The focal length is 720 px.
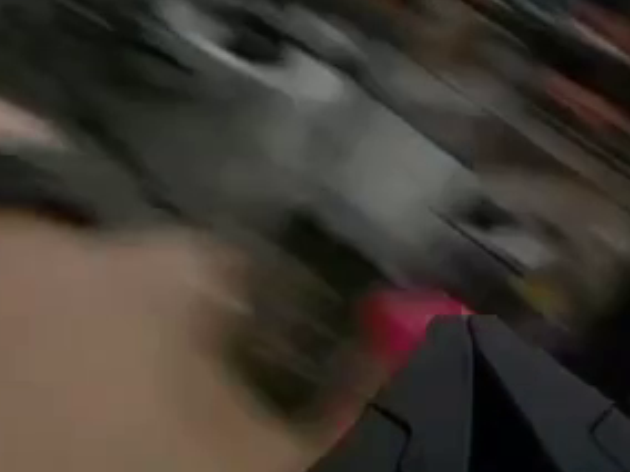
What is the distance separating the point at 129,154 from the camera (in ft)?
8.40

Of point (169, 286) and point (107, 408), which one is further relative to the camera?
point (169, 286)

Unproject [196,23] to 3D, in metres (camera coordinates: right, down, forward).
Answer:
(-0.266, -0.488, 1.683)

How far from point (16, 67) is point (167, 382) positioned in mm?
2304

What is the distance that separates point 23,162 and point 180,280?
0.16m

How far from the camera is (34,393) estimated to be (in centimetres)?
44.3

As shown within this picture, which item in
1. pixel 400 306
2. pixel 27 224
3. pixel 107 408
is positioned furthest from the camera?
pixel 27 224

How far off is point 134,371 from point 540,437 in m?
0.45

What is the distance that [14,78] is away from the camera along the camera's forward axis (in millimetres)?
2491

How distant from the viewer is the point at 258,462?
0.46m

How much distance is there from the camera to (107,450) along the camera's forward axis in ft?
1.41

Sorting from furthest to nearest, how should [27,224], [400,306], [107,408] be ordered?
1. [27,224]
2. [107,408]
3. [400,306]

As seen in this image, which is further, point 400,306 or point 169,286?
point 169,286

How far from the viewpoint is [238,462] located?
457mm

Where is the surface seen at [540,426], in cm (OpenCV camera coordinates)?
(2.2, 1.9, 6.9)

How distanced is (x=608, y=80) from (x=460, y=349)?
261.4 centimetres

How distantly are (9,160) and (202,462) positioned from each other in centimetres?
31.2

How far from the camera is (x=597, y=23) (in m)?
2.43

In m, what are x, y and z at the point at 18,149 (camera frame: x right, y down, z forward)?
(-0.244, -0.072, 0.630)

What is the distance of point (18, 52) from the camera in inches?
97.84

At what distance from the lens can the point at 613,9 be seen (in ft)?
7.88

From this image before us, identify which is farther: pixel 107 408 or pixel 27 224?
pixel 27 224

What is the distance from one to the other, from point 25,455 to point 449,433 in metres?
0.39
